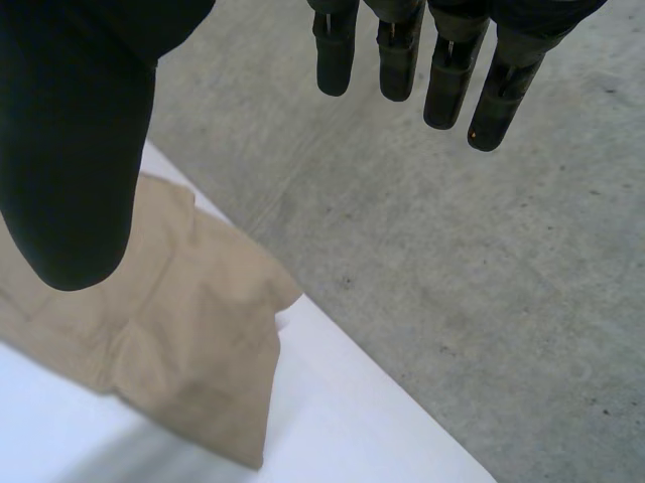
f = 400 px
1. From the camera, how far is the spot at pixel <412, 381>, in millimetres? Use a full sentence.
The camera sees the spot at pixel <412, 381> at a depth of 704 millimetres.
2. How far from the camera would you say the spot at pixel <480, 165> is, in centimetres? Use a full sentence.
In this image, the depth of the spot at pixel <480, 165> is roughly 63.5 centimetres.
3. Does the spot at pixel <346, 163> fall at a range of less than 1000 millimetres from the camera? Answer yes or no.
Yes
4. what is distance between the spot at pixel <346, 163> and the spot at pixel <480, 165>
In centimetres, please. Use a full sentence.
The real-world distance between the spot at pixel <346, 163> and the spot at pixel <480, 165> is approximately 22.4 centimetres.
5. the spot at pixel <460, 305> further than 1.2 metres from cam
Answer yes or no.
No
